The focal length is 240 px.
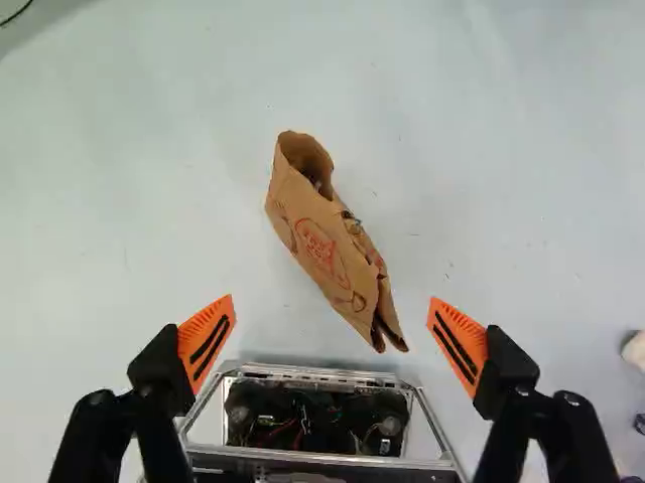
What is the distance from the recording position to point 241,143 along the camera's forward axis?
0.641m

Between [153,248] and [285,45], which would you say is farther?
[153,248]

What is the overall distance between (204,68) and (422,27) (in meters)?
0.572

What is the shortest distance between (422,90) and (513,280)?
59.2 cm

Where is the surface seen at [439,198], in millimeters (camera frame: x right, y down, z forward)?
(297, -147, 666)

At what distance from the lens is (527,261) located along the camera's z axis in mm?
693

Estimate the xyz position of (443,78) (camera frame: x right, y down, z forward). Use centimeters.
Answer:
(28.8, -45.1, 61.7)

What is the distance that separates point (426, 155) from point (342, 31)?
38.1cm

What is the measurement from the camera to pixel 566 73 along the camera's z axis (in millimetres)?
614

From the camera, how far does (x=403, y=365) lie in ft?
2.434

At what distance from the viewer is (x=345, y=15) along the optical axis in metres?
0.593

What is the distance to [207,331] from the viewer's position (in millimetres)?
143

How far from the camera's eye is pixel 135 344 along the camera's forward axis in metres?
0.728

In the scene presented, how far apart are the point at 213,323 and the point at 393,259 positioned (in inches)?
23.53

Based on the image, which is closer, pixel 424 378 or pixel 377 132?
pixel 377 132

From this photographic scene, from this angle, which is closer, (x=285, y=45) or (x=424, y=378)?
(x=285, y=45)

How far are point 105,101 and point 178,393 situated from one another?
88.4 cm

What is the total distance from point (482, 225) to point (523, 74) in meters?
0.407

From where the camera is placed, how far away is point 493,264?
694mm

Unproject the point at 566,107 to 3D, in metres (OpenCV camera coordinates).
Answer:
(0.632, -0.392, 0.628)

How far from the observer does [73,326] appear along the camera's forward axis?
2.364 ft
